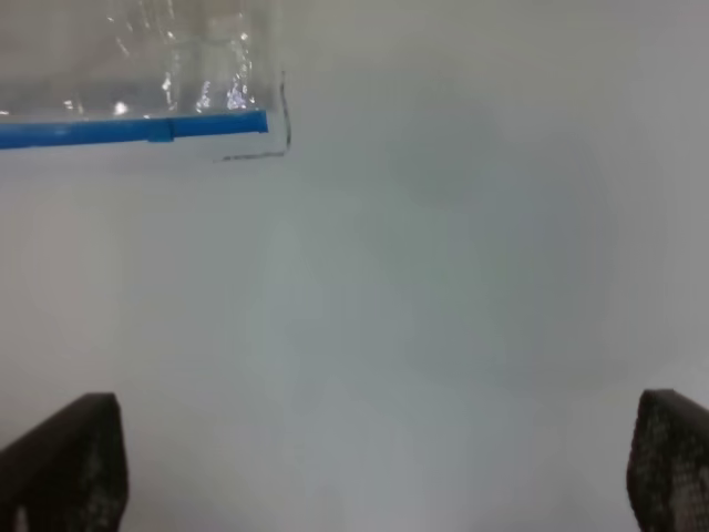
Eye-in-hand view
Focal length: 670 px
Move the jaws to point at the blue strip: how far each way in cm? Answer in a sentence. You'd go 9.6 cm left and 0.6 cm up.
